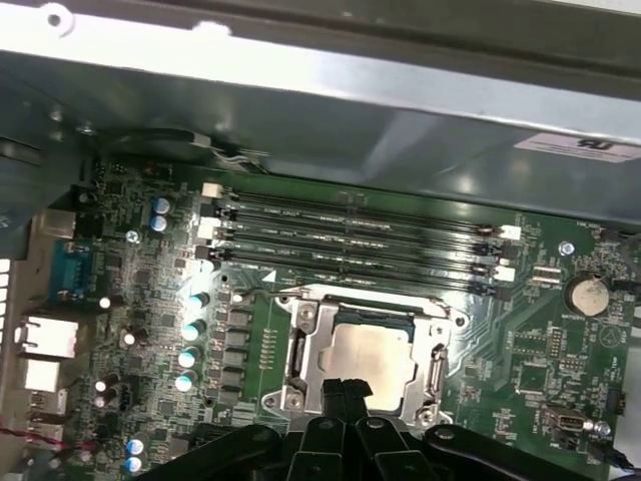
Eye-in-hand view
How much is the distance from the thin lever seen at 438,370 to the metal cpu cover seen at 300,352, in cm?
=> My estimate is 7 cm.
Estimate the distance between the camera and the metal cpu cover seen at 300,352. (Unit: cm)
=> I'd estimate 21 cm.
Let me know the depth of the thin lever seen at 438,370. (Unit: cm)
=> Depth: 21 cm.
How far does the camera sit from the surface at 267,202, in cm?
=> It's 21 cm away.
Under 7 cm from the camera, the surface at 217,138? (yes/no)
=> no
Guess how far the surface at 476,364 is from the lens. (Unit: cm)
=> 21 cm.
what is distance of the surface at 538,303 to the camera
(Unit: cm)
=> That's 21 cm.
